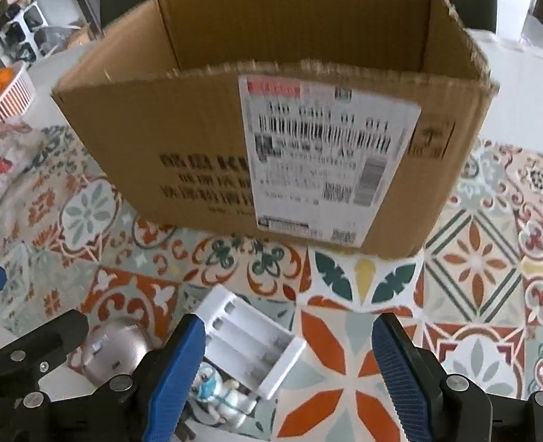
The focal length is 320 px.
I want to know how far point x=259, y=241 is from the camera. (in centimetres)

25

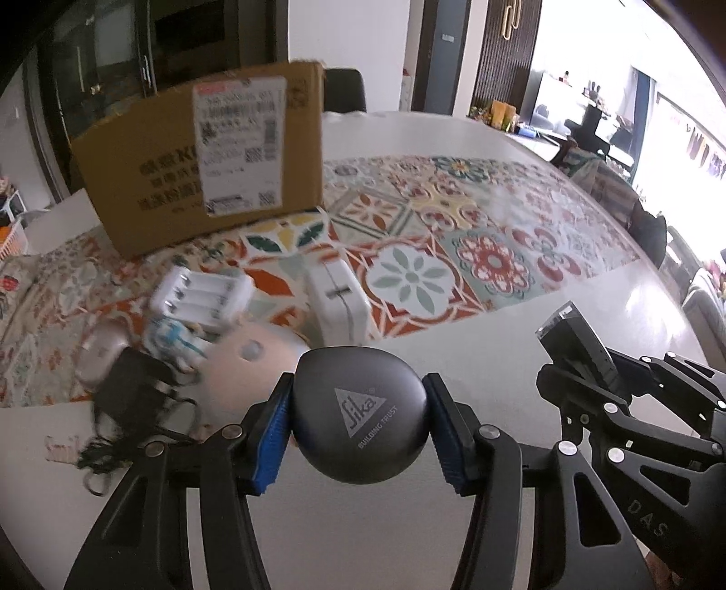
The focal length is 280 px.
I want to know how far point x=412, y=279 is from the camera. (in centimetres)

22

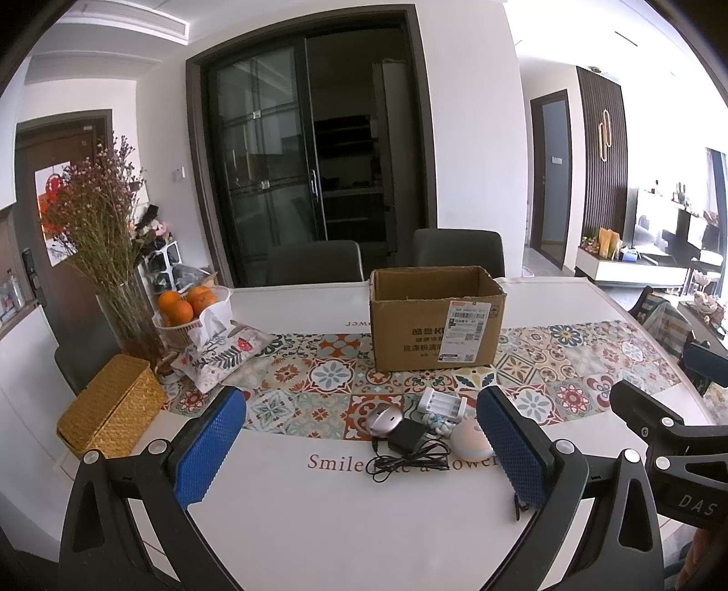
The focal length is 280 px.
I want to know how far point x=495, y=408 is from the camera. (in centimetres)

9

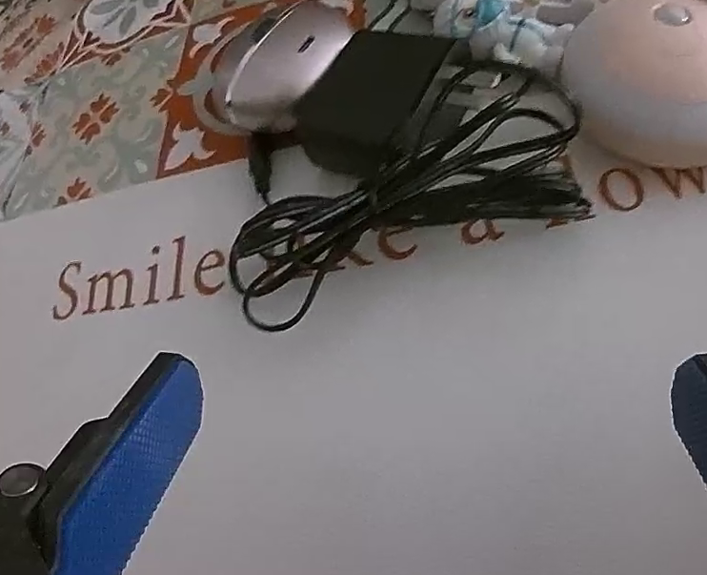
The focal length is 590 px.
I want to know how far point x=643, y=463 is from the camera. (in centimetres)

14

